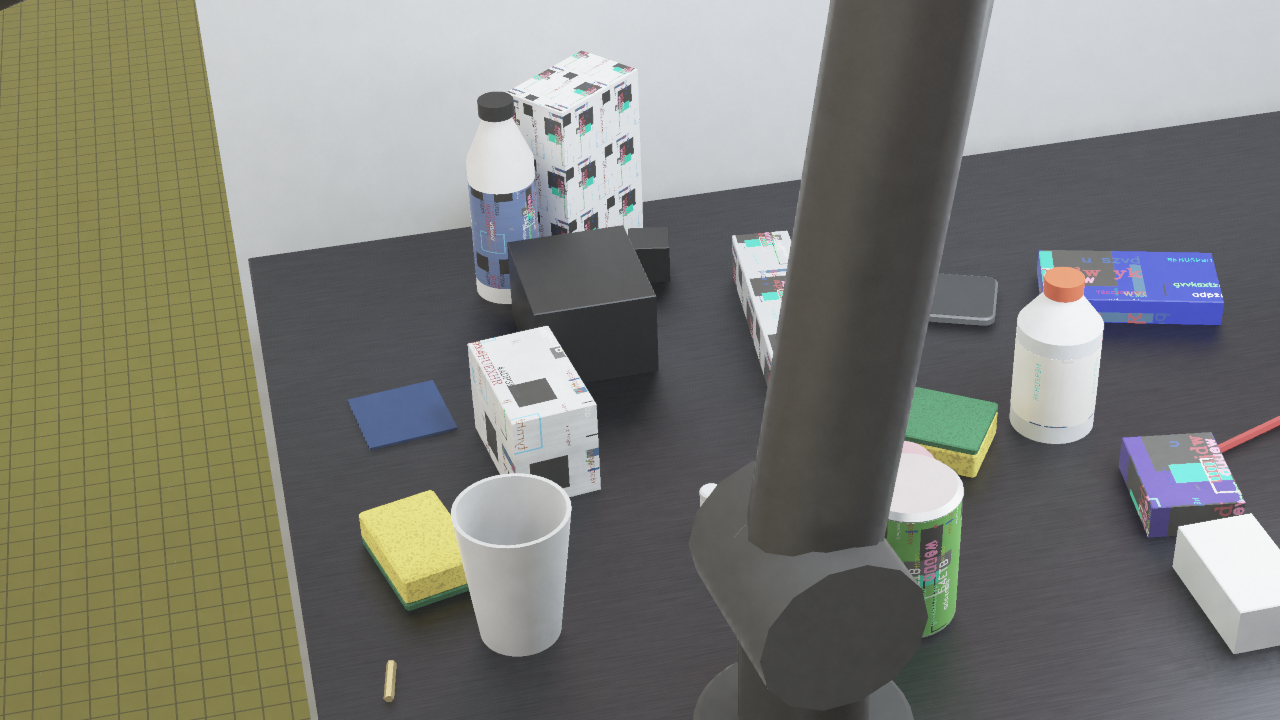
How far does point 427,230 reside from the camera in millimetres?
2003

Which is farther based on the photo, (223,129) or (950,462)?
(223,129)

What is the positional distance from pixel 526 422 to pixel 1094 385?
43.6cm

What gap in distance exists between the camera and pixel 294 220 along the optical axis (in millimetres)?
1965

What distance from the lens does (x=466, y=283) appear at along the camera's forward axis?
185.6 centimetres

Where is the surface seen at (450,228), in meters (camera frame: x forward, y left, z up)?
(2.007, 0.179, 0.124)

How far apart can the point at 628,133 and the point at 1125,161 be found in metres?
0.493

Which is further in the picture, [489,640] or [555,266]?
[555,266]

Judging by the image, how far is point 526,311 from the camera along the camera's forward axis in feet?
5.630

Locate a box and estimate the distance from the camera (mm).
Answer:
(587, 300), 1690 mm

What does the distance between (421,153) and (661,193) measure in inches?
9.37

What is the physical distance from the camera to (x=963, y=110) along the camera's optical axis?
109.6 cm

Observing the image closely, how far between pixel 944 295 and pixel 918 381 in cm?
11.9

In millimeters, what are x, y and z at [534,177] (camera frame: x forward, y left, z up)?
(1786, 88, 153)

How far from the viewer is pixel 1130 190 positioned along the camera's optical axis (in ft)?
6.409

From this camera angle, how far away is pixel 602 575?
59.97 inches

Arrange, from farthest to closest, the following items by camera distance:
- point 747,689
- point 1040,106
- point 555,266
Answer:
point 1040,106
point 555,266
point 747,689

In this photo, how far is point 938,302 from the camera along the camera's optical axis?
1.792m
